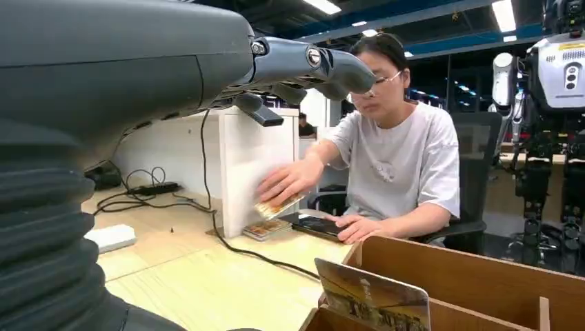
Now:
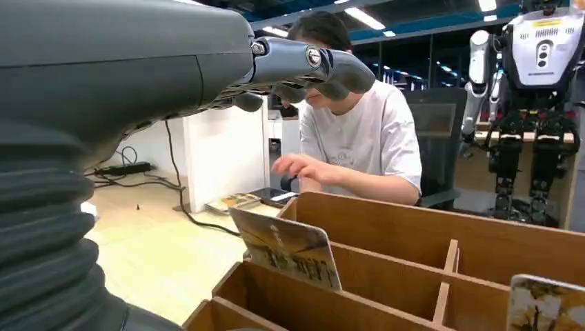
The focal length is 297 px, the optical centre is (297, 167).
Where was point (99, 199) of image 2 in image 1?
[133, 220]
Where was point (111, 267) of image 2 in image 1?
[154, 293]
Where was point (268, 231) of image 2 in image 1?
[357, 284]
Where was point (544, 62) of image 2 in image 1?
[573, 84]
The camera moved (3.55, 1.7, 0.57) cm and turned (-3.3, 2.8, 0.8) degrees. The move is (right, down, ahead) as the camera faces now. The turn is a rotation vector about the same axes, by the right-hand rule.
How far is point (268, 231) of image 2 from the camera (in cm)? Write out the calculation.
In image 1: (357, 284)
Lens distortion: small
With the camera's turn undone = (357, 284) rotated by (3.3, -2.8, -0.8) degrees = (342, 263)
Shift in x = 342 − 268 = 74 px
Pixels from centre = 342 − 297 = 45 px
Depth = (focal length × move right − pixels from centre × move ahead) ÷ shift = (297 × 3.55 − 45 × 0.57) ÷ 74 = (1054.35 − 25.65) ÷ 74 = 1028.7 ÷ 74 = 13.9 cm
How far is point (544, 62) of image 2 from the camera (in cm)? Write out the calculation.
In image 1: (573, 84)
Lens distortion: small
With the camera's turn undone = (573, 84) rotated by (3.3, -2.8, -0.8) degrees = (550, 66)
Shift in x = 550 − 544 = 6 px, too small to triangulate
Depth ≈ 139.0 cm
